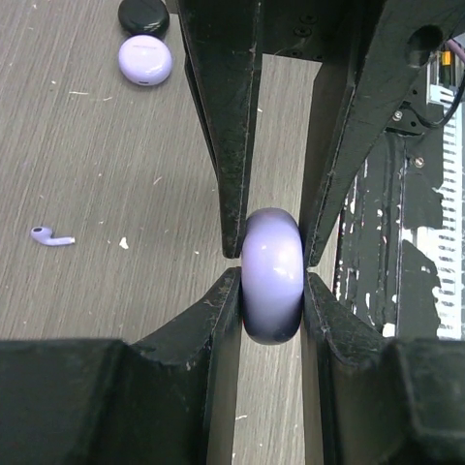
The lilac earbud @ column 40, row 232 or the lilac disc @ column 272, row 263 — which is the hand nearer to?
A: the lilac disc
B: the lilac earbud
A
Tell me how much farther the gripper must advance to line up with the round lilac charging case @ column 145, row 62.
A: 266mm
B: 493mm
A
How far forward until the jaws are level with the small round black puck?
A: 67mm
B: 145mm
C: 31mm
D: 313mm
D
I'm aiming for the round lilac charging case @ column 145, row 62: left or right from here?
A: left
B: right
A
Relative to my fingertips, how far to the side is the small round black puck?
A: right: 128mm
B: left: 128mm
B
